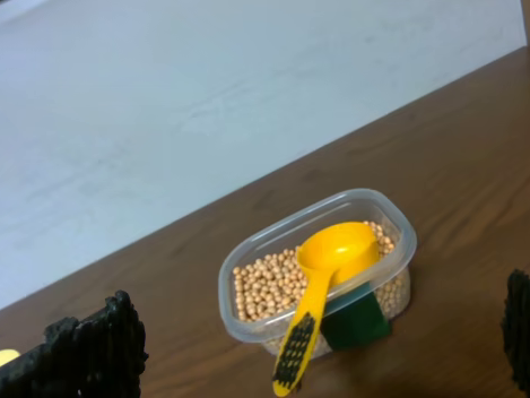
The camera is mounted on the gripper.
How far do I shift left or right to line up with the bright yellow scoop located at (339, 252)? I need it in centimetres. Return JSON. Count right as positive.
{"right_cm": 2.2}

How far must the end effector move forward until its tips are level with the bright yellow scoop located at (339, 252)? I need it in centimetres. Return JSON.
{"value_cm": 18.3}

